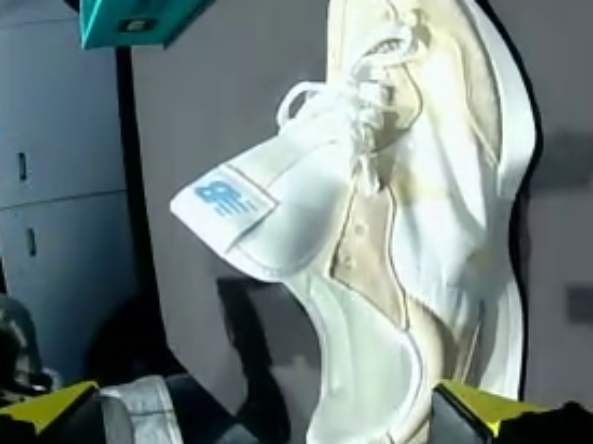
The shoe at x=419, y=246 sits 19.4 centimeters from the camera.
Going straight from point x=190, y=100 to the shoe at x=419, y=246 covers 52.3 centimeters.
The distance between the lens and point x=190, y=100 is 63.6 centimeters.
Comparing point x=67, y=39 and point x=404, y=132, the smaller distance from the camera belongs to point x=404, y=132.
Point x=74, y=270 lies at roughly 232.9 centimeters from the camera.
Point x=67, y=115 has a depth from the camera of 228.1 centimeters.
